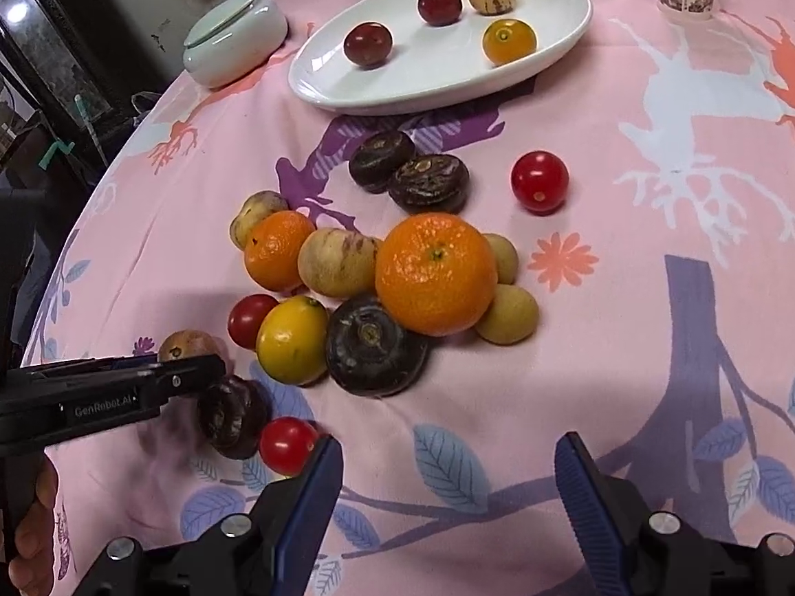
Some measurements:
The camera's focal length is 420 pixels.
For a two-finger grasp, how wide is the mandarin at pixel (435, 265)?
~0.045 meters
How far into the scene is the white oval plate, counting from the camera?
~0.284 meters
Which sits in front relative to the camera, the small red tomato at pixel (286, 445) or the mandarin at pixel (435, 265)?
the mandarin
